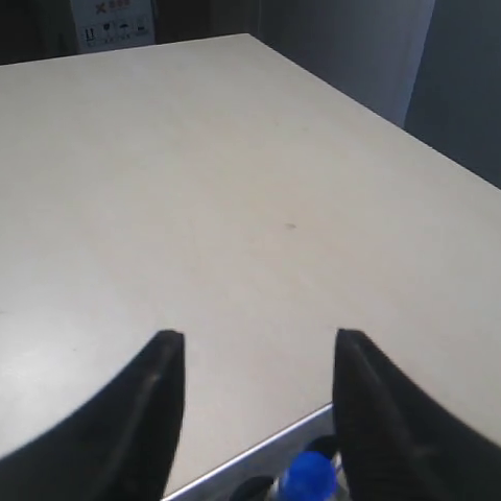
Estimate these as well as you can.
[request] left/right distance from the fingertips to the blue cap
Measure in cm.
[reply] right by 1.2 cm
